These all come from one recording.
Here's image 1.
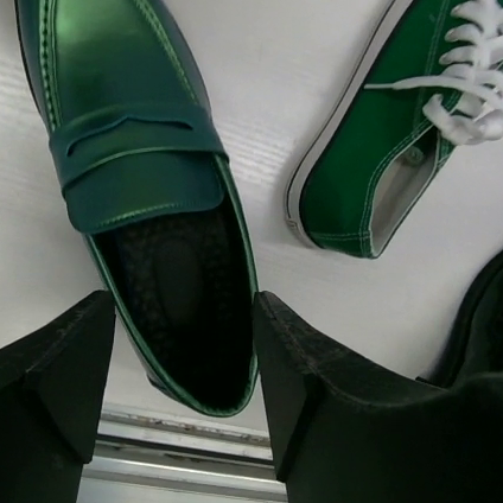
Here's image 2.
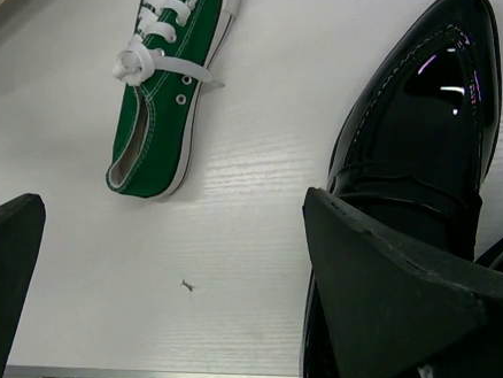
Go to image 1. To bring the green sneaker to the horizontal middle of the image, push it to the left.
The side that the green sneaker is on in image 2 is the left.
